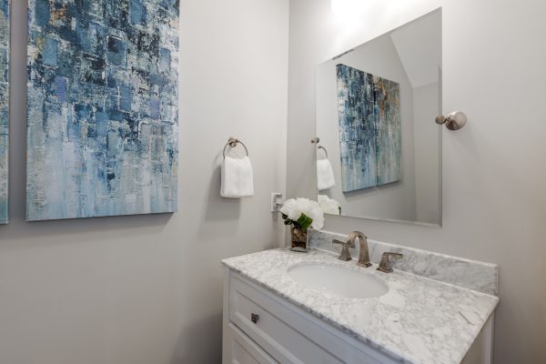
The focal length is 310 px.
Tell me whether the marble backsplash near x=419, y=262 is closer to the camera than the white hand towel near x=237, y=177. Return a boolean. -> True
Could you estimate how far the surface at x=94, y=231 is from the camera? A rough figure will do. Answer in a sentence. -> The surface at x=94, y=231 sits 1.4 meters from the camera.
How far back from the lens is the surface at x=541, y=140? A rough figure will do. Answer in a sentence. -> The distance from the camera to the surface at x=541, y=140 is 1.1 meters.
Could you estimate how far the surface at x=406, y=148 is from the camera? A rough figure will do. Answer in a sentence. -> Measured from the camera, the surface at x=406, y=148 is 1.4 meters away.
